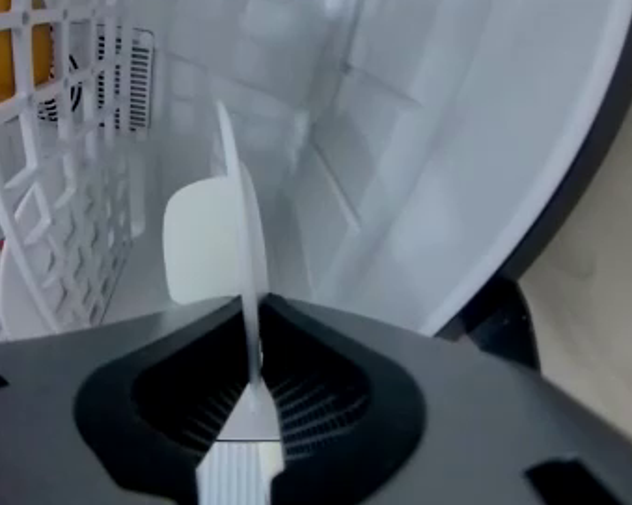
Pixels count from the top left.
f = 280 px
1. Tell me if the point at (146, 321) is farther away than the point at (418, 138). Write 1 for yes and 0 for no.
0
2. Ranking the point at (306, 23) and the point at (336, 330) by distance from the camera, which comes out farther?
The point at (306, 23)
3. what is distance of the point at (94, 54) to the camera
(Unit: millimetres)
103 mm
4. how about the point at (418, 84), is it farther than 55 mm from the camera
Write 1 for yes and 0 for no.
1
